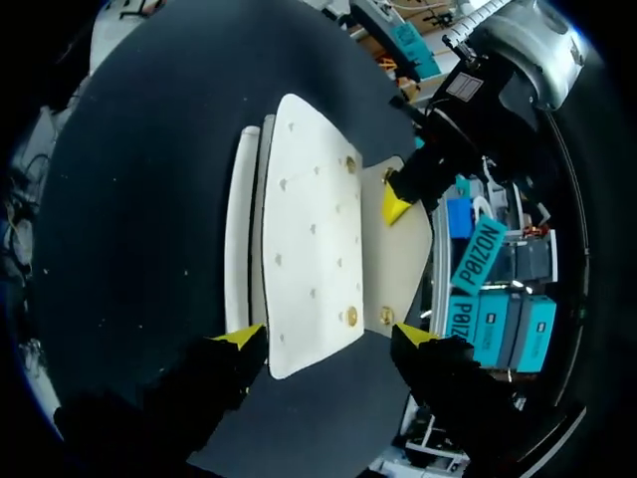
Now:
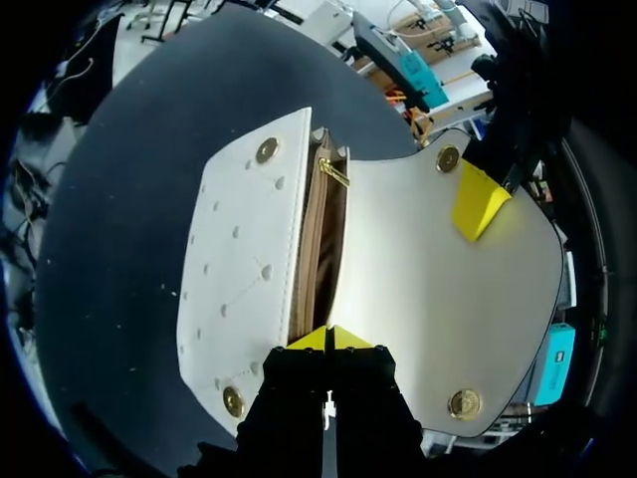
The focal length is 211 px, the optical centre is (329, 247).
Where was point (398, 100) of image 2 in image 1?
[386, 67]
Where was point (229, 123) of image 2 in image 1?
[240, 91]
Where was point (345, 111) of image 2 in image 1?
[348, 80]
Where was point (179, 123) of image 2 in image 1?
[187, 92]
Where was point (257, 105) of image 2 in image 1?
[266, 72]
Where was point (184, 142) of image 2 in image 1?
[194, 112]
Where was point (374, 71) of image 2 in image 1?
[363, 37]
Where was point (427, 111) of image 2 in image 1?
[418, 80]
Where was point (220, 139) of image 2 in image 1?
[233, 108]
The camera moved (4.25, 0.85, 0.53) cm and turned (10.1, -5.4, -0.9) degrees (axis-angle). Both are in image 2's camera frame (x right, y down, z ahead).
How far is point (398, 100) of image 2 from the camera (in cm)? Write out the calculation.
Match in image 1: (386, 67)
Lens distortion: too large to triangulate
Depth by eye ≈ 226.0 cm
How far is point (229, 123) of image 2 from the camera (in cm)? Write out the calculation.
Match in image 1: (240, 91)
Lens distortion: too large to triangulate
Depth by eye ≈ 20.0 cm
